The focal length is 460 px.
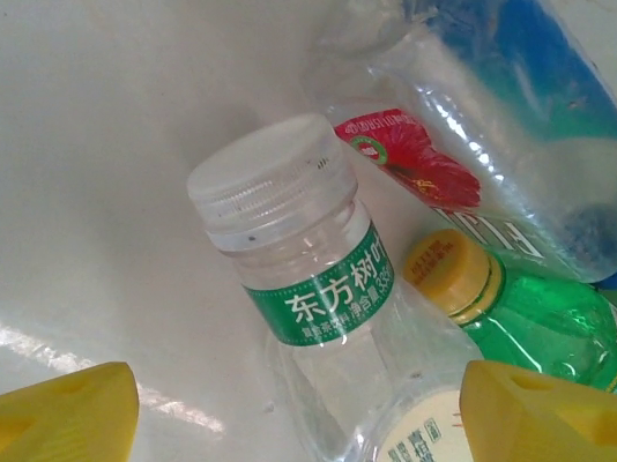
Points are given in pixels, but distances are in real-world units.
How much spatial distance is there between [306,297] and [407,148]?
5.2 centimetres

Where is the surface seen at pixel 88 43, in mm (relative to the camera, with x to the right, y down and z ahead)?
(-55, -47, 110)

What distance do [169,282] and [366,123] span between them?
0.07 meters

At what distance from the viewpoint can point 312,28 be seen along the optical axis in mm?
136

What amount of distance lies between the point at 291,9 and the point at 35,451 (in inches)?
4.85

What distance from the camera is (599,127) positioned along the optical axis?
13.5cm

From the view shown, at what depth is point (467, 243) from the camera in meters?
0.16

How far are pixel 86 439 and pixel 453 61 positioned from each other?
0.357 ft

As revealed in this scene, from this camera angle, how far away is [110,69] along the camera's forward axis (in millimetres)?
114

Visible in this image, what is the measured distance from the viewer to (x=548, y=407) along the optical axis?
0.07 m

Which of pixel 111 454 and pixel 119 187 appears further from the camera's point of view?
pixel 119 187

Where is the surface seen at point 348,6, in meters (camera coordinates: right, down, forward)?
(0.011, -0.063, 0.125)

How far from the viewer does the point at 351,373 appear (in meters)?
0.11

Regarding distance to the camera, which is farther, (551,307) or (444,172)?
(551,307)

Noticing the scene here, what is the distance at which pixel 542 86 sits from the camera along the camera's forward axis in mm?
121

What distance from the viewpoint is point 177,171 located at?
0.13m

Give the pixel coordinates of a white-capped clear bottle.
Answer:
[290,240]

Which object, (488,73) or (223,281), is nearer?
(488,73)
